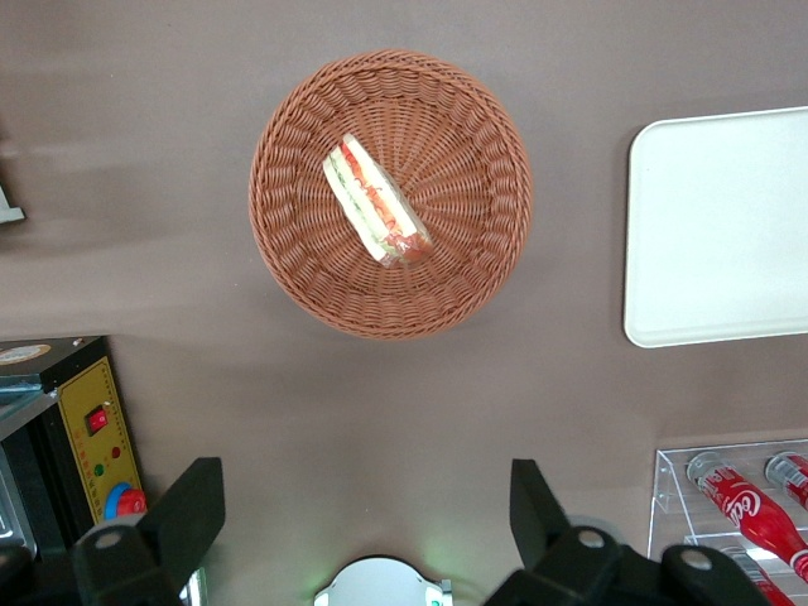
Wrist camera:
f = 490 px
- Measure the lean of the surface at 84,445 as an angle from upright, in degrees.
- 1°
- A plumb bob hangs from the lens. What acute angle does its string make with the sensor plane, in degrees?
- 74°
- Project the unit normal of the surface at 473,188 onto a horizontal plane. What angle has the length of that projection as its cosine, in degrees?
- 89°
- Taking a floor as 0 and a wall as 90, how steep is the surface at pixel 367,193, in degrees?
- 44°
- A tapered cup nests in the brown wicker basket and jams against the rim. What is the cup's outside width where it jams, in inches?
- 11 inches
